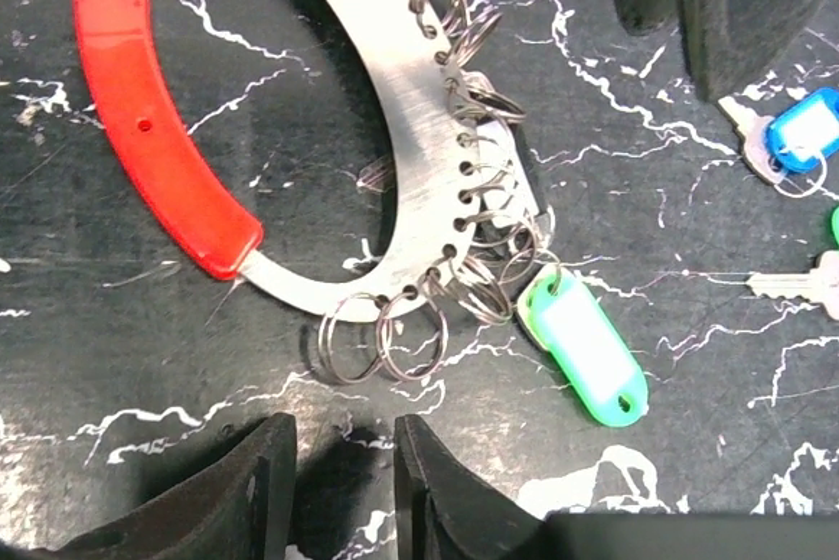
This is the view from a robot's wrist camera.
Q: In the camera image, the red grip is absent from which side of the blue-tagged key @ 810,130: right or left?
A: right
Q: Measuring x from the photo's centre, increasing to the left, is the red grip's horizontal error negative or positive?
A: positive
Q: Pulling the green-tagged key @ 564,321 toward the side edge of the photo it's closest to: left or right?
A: right
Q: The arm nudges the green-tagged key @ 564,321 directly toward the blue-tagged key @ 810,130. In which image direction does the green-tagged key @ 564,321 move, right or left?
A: right
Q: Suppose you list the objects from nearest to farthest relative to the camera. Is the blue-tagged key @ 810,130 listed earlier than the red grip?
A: no
